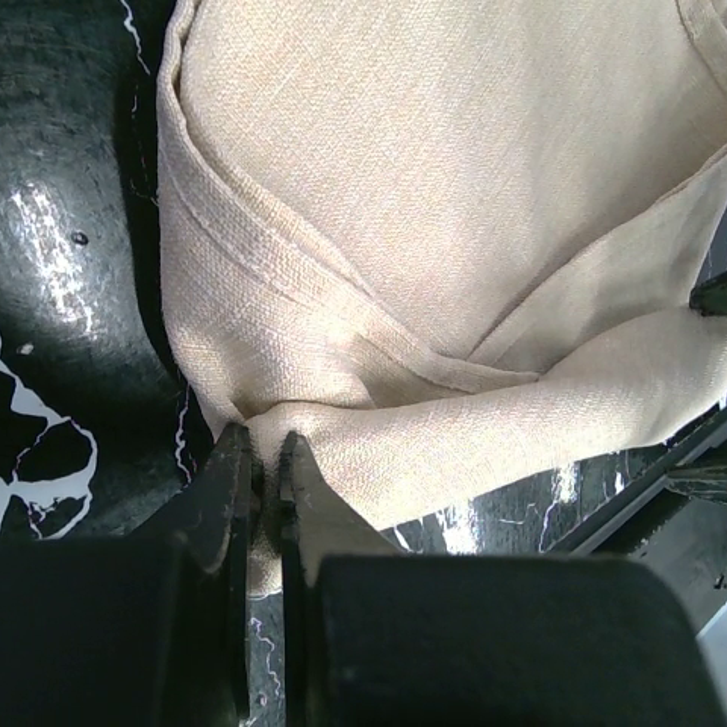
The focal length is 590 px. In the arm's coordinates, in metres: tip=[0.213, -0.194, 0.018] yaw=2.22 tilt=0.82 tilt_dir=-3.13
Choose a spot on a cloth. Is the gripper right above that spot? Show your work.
Cloth: pixel (439, 212)
Where the gripper would land: (271, 445)
Gap right in the image ≈ 0.067 m
Gap up in the image ≈ 0.058 m
Image right, in the arm's axes = (cos(yaw), sin(yaw)) = (cos(2.22), sin(2.22)) = (-0.605, 0.797)
Image up, in the arm's axes = (-sin(yaw), cos(yaw)) = (-0.797, -0.605)
Move = gap right × image right + gap up × image up = 0.067 × (-0.605, 0.797) + 0.058 × (-0.797, -0.605) = (-0.087, 0.018) m
Goal = tip + move = (0.213, -0.194) + (-0.087, 0.018) = (0.126, -0.176) m
Length of the move = √((-0.087)² + 0.018²) = 0.089 m
Lined up (within 0.02 m)? 0.089 ≥ 0.02, so no
